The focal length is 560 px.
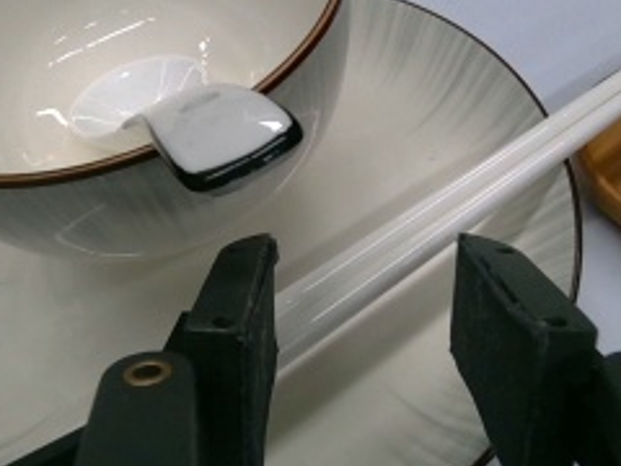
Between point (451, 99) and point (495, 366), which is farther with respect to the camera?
point (451, 99)

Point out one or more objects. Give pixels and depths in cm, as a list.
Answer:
- plate [21,355]: 14.8 cm

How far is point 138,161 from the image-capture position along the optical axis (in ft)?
0.308

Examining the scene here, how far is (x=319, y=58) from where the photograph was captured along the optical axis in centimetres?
11.0

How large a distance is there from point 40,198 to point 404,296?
91 mm

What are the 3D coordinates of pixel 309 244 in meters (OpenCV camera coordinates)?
(0.000, 0.003, 0.160)

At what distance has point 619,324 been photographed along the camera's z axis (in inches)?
5.68

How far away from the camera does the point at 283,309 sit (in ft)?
0.322

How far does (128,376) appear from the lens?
67mm

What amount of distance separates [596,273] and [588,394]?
0.095 metres

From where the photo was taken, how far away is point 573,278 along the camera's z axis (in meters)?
0.119

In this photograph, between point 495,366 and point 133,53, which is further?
point 133,53

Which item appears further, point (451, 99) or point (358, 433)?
point (451, 99)

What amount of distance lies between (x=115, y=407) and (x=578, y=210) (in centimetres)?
11.0

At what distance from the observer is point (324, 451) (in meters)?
0.127

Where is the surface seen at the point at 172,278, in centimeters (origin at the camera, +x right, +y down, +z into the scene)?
(-3.9, 1.3, 15.8)

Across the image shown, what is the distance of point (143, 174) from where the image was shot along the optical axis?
97mm

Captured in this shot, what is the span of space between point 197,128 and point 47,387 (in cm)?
9.9
